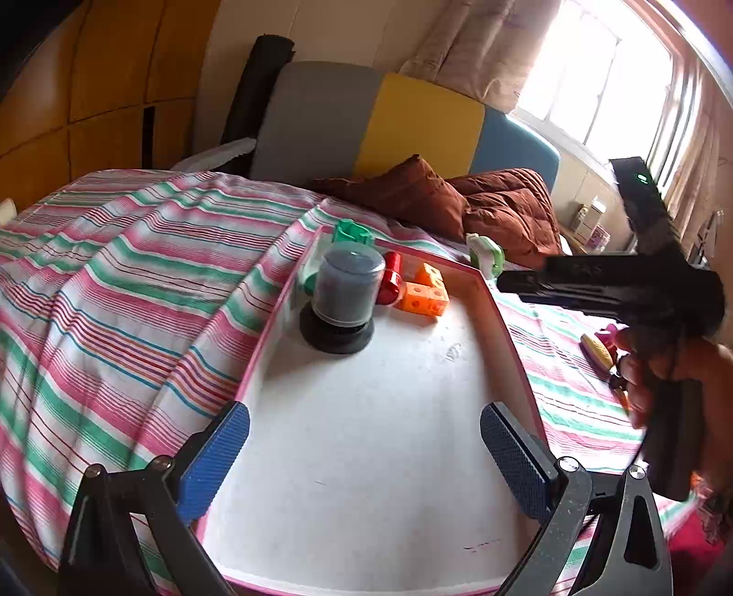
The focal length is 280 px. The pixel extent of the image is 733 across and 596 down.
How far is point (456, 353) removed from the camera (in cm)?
23.4

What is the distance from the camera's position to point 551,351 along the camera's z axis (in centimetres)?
29.3

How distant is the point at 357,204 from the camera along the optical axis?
0.44 meters

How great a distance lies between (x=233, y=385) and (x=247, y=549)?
101mm

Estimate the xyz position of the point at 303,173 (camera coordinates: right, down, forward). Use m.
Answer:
(-0.211, -0.516, 0.877)

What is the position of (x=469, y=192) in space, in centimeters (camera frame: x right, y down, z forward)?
(25.9, -31.4, 60.7)

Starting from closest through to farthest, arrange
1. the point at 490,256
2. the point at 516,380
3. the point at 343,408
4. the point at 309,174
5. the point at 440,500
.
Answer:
1. the point at 440,500
2. the point at 343,408
3. the point at 516,380
4. the point at 490,256
5. the point at 309,174

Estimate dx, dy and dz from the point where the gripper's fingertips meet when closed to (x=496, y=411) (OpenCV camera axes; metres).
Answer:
(0.051, 0.000, -0.034)

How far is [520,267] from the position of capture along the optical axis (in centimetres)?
46.8

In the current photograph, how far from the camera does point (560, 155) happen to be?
0.97 metres

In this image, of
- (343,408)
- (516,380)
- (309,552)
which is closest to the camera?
(309,552)

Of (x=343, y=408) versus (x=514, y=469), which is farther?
(x=343, y=408)

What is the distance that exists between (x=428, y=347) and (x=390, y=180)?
11.16 inches

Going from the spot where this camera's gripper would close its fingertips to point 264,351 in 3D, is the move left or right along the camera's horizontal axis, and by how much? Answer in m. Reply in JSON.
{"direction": "left", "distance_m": 0.061}

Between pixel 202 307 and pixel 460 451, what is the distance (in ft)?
0.73

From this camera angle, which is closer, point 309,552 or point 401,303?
point 309,552

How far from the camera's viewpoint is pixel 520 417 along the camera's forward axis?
7.03 inches

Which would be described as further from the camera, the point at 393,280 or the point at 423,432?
the point at 393,280

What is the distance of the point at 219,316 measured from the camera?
184 mm

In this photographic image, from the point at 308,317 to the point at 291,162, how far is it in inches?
34.75

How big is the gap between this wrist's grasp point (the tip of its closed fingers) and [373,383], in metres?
0.06

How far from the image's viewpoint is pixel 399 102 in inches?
28.95

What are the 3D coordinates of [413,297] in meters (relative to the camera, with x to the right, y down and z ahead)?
(0.044, -0.021, 0.248)

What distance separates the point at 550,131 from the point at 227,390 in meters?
1.60

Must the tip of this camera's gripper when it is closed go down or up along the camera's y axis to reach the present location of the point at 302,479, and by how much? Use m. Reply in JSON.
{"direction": "down", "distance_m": 0.050}

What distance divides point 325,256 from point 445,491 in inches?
6.50

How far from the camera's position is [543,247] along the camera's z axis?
478 mm
